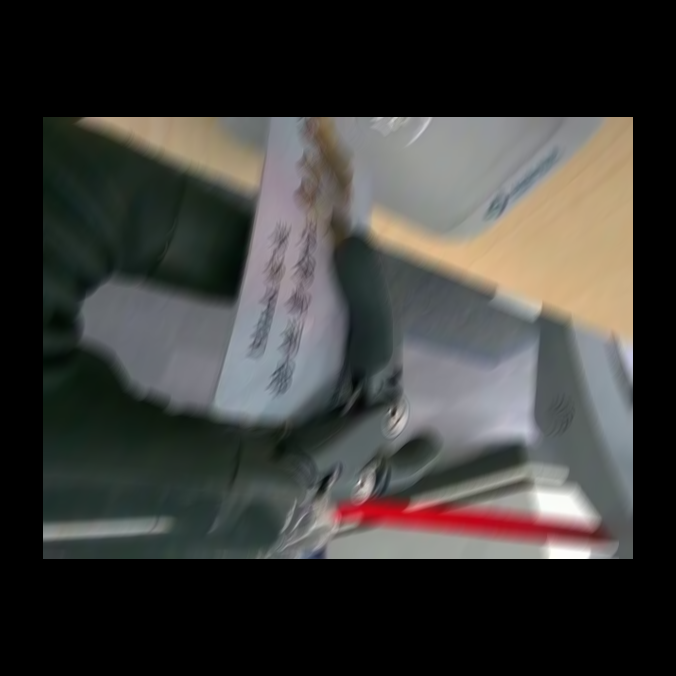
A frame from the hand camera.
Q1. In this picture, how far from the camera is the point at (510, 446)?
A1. 10 ft

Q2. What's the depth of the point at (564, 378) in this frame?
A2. 4 ft

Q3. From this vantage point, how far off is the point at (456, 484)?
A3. 11 ft

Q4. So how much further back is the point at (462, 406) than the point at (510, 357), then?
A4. 2 ft

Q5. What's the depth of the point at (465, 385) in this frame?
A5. 7 ft

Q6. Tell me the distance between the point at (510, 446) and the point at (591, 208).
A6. 11 ft

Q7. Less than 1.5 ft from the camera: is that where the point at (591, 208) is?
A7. yes

